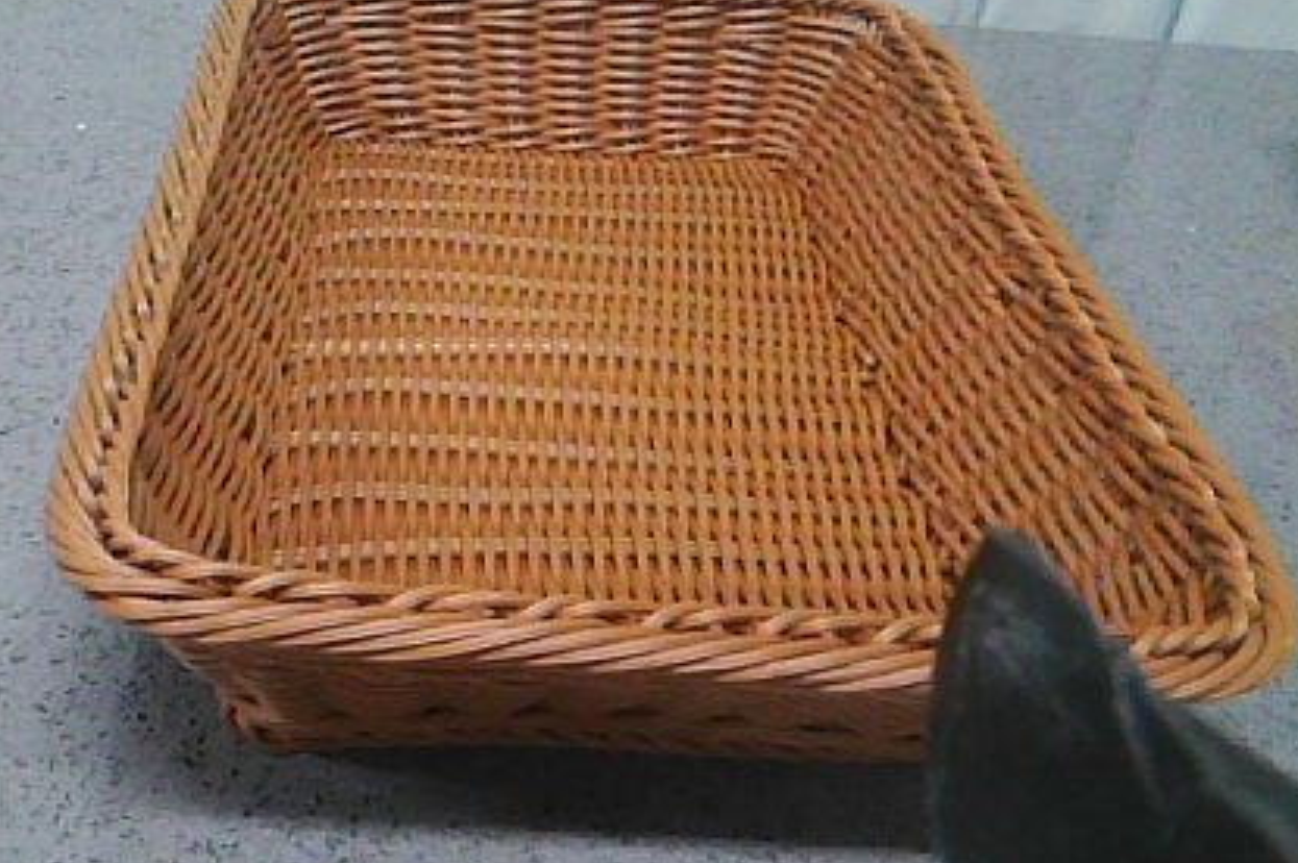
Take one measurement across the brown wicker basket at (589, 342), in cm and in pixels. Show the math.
True span: about 24.3 cm
Edge pixels: (91, 351), (1148, 364)
Apparent span = sqrt((1148 - 91)^2 + (364 - 351)^2) = 1057 px
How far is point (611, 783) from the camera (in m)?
0.328
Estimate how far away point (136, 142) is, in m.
0.556
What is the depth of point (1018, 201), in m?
0.431
